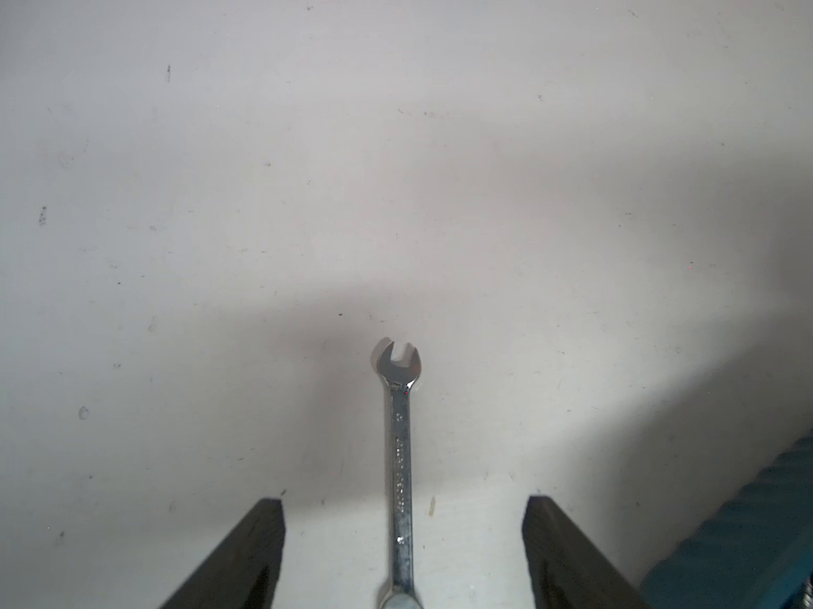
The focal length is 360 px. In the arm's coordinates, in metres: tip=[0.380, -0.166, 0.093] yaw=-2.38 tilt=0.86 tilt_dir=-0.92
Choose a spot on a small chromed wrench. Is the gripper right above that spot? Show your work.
Small chromed wrench: at (399, 608)
Going straight down, the gripper lands at: (386, 491)
Offset right in the picture ~ 0.007 m
Offset up in the picture ~ -0.042 m
Picture right, in the arm's axes = (cos(yaw), sin(yaw)) = (cos(-2.38), sin(-2.38)) = (-0.724, -0.690)
Picture up, in the arm's axes = (-sin(yaw), cos(yaw)) = (0.690, -0.724)
Move = offset right * picture right + offset up * picture up = 0.007 * (-0.724, -0.690) + (-0.042) * (0.690, -0.724) = (-0.034, 0.026) m
New position = tip + move = (0.380, -0.166) + (-0.034, 0.026) = (0.346, -0.140) m
Distance to move = sqrt((-0.034)**2 + 0.026**2) = 0.043 m
Lined up (within 0.02 m)? 0.043 >= 0.02, so no
